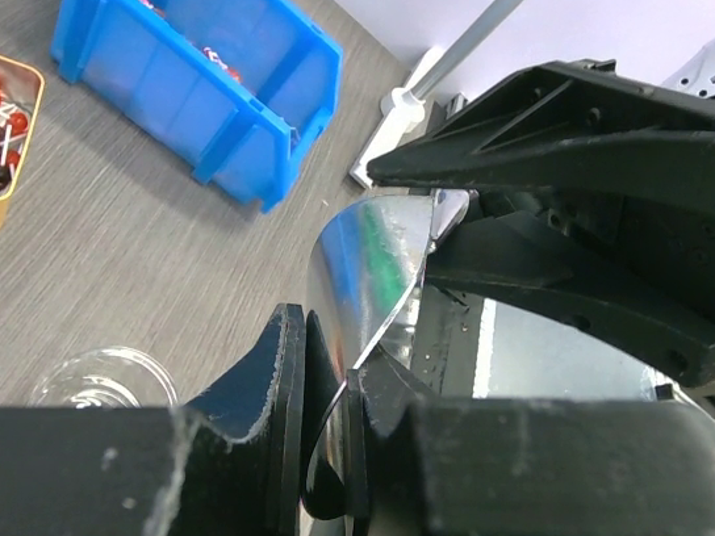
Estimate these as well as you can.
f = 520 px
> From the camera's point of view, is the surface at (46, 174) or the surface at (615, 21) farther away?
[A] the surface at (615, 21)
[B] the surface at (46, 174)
A
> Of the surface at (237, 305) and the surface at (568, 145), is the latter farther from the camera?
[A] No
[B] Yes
A
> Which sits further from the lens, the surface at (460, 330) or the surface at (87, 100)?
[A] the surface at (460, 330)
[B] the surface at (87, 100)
A
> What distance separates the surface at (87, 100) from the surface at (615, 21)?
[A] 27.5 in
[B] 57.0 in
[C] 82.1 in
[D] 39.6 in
A
